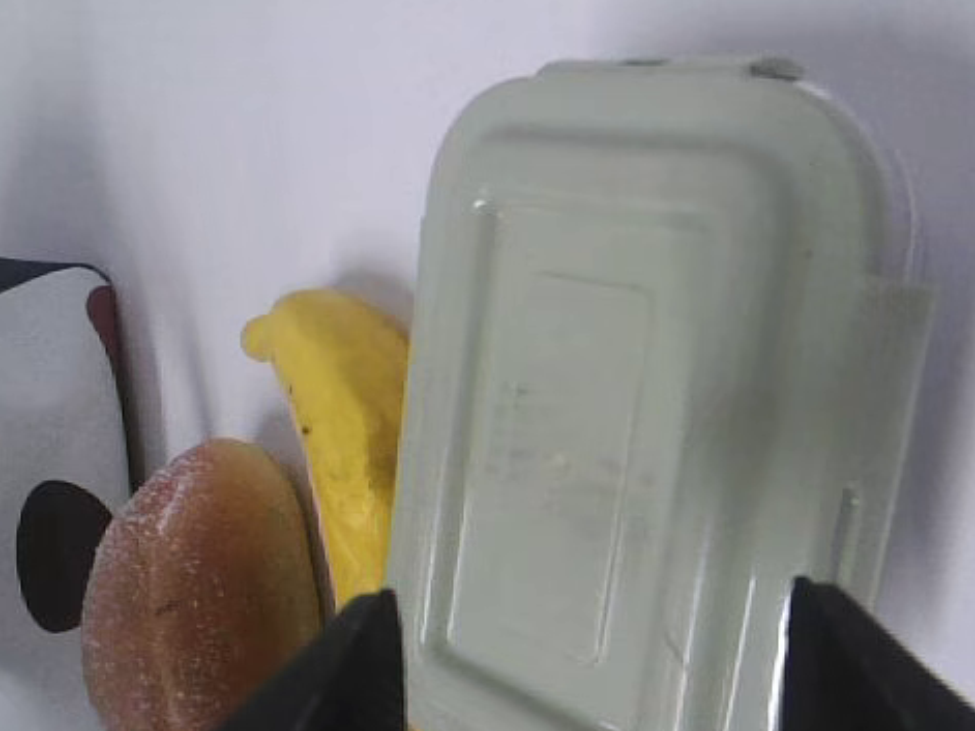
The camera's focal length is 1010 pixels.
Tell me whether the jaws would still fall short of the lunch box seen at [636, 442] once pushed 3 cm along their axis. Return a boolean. True
